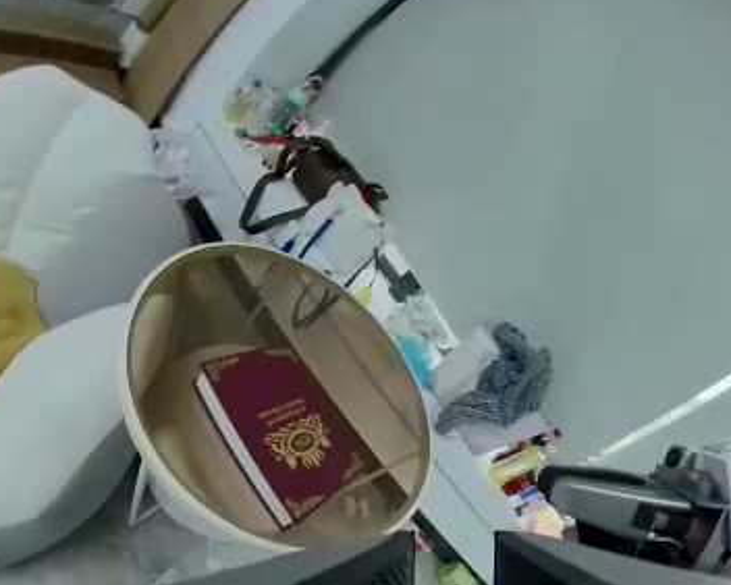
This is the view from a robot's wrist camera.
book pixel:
column 287, row 436
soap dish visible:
no
